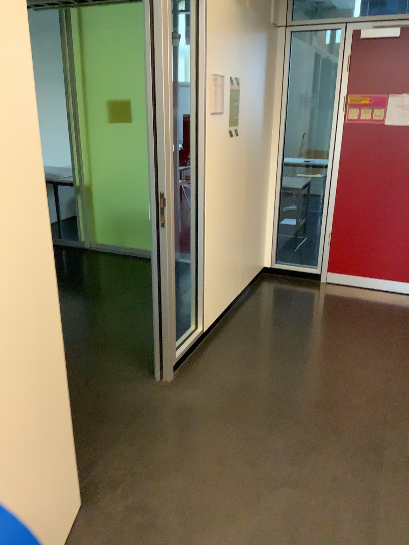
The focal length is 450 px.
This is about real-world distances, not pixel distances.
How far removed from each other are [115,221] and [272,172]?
6.10 ft

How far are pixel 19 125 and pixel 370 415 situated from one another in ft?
7.02

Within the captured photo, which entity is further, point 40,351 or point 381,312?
point 381,312

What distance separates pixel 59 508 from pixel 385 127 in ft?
11.3

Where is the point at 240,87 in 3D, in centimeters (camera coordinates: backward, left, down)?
(-314, -26, -124)

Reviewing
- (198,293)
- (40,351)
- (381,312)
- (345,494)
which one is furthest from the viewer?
(381,312)

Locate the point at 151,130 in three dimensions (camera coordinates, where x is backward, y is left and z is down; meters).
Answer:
(-2.22, 0.26, -0.67)

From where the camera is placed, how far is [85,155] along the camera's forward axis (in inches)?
192

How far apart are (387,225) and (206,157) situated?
6.39ft

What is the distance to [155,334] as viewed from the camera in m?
2.62

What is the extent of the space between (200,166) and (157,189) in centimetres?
48

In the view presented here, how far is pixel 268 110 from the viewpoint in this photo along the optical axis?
391cm

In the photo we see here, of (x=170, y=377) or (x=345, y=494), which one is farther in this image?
(x=170, y=377)

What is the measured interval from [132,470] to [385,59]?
11.1ft

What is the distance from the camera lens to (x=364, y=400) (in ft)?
8.18

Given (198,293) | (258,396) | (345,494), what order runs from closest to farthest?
(345,494) → (258,396) → (198,293)

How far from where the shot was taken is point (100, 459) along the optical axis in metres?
2.05

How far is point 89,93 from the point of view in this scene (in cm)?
462

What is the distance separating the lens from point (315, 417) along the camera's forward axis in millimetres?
2363

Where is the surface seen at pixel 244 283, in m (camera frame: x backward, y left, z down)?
(-3.94, -0.36, 0.14)

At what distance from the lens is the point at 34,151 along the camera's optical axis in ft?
4.18

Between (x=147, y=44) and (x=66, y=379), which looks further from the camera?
(x=66, y=379)

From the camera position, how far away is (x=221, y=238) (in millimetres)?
3215
